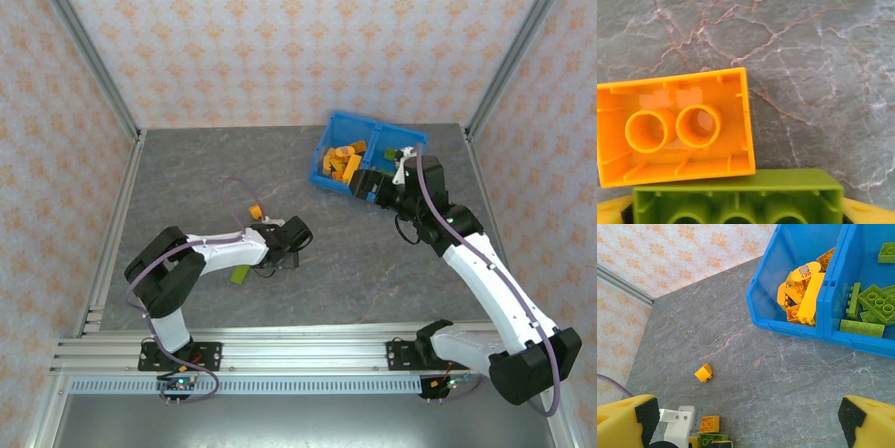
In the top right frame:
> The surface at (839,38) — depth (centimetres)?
9.3 centimetres
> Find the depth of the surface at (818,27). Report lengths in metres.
0.093 metres
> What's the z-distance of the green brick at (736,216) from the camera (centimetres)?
6.9 centimetres
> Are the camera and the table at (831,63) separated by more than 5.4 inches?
no
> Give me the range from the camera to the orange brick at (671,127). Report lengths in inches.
3.0 inches
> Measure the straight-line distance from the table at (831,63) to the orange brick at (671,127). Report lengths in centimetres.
6.3 centimetres
